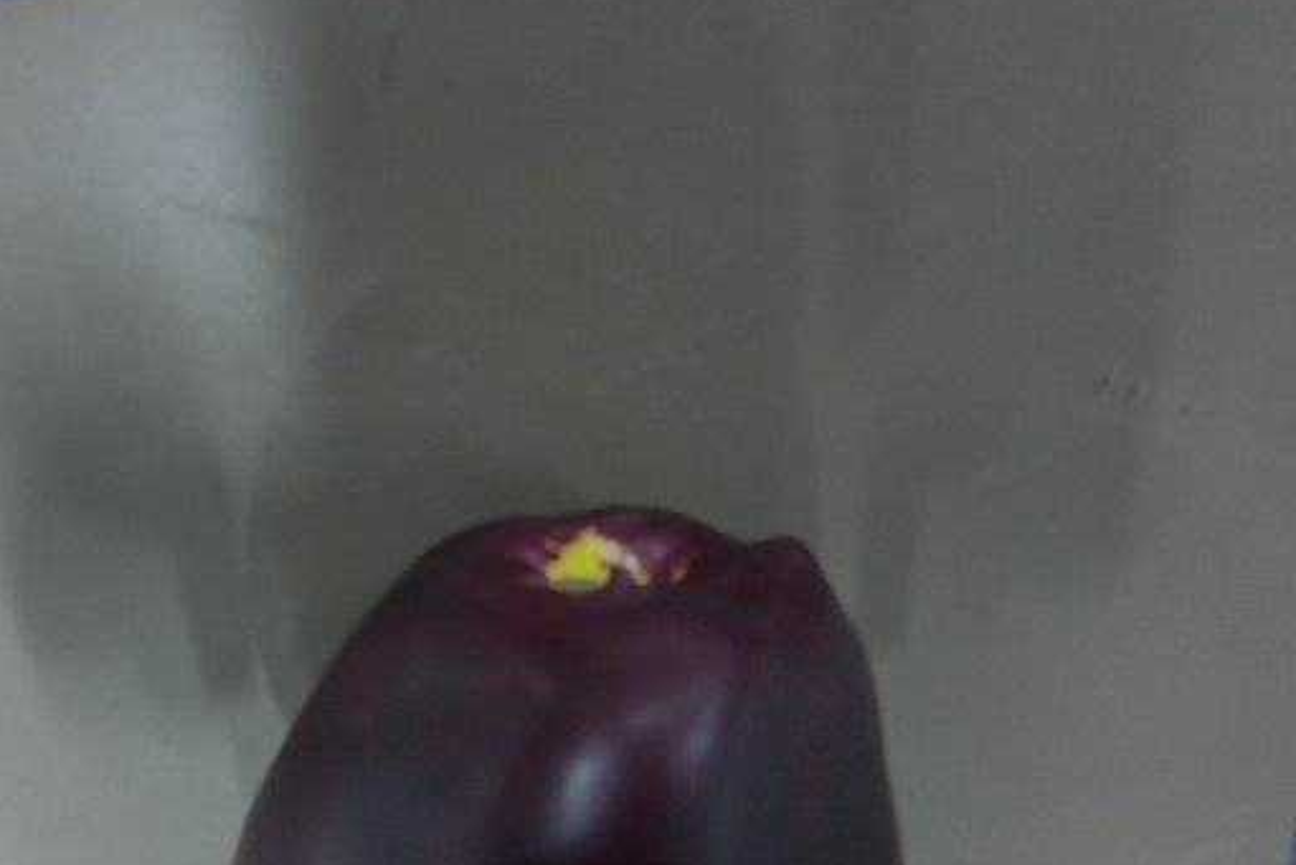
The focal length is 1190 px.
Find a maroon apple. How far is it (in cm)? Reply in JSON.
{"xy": [571, 861], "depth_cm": 12.9}
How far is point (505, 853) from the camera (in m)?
0.129
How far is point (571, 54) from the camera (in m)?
0.137
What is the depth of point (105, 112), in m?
0.137
